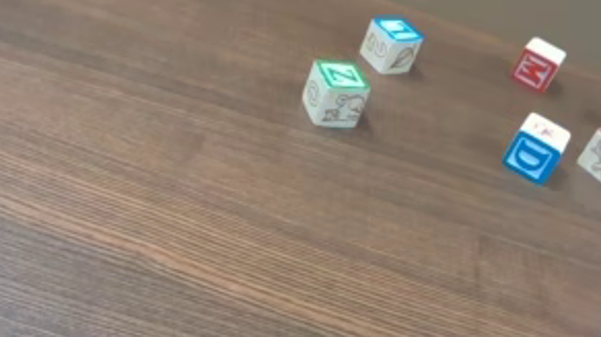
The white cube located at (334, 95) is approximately 1.6 in in width.
